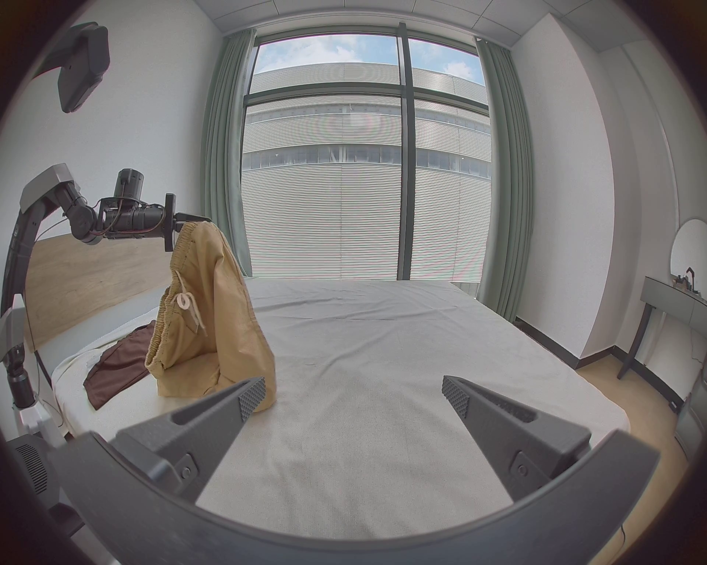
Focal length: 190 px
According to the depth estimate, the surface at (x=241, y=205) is 135.4 cm from the camera.
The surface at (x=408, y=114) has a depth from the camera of 115.7 cm.
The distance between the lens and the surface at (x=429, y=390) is 42.1 cm.
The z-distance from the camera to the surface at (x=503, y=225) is 124.9 cm.
